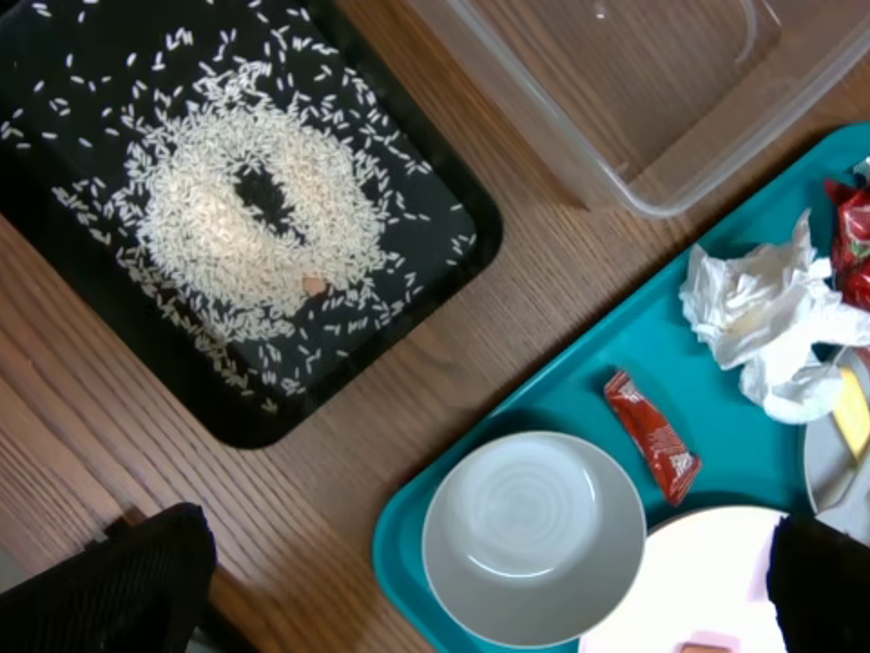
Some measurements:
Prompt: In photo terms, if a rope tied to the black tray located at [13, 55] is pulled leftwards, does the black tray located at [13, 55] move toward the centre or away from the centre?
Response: Away from the centre.

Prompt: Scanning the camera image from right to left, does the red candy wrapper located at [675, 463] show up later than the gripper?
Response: No.

